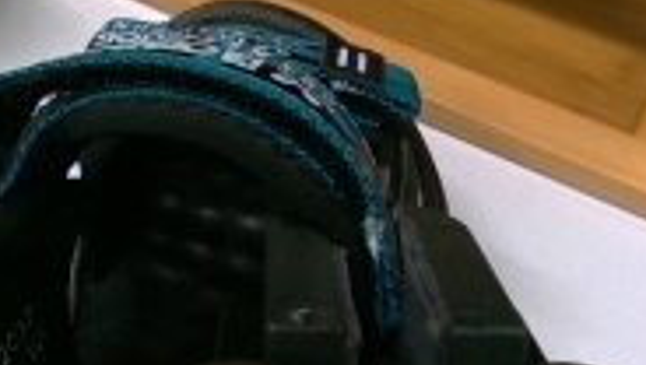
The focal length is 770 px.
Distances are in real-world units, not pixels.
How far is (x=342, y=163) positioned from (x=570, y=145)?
0.147m

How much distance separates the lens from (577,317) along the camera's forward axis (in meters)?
0.196

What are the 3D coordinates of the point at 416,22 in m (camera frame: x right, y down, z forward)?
(0.031, -0.054, 0.265)

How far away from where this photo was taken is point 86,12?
27.0cm

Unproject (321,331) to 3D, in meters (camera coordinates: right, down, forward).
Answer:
(0.000, 0.014, 0.070)

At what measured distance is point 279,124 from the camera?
0.091 m

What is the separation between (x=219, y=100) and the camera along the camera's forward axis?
8.6 cm

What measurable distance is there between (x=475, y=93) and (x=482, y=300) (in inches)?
6.63

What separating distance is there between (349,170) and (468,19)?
18.9 cm

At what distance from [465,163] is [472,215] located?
20mm

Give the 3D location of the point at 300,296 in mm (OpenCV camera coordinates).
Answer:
(-2, 12, 77)

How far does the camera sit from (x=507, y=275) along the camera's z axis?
203mm

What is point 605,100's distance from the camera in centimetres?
24.3

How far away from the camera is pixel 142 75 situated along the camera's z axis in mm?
85

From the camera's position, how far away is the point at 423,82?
9.43 inches

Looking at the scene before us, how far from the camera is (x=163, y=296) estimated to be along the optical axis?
0.346 feet

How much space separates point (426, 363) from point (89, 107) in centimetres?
4.7
